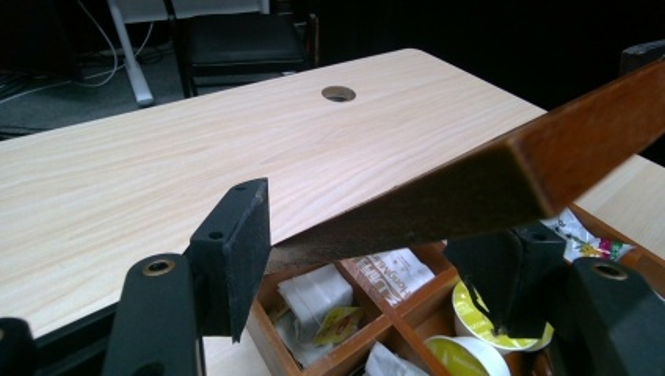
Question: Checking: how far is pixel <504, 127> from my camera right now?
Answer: 18.2 in

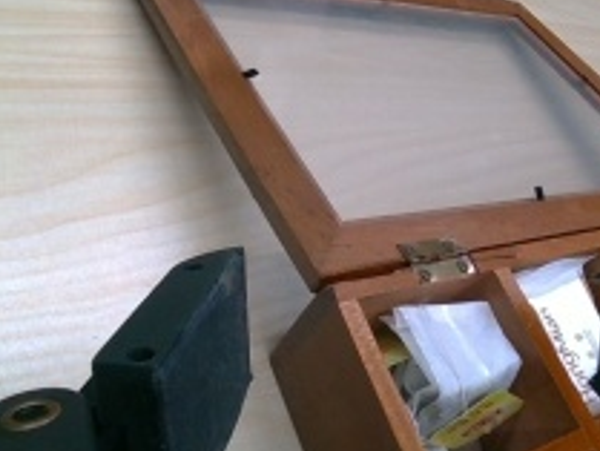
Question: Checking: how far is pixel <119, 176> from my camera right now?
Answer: 9.1 in

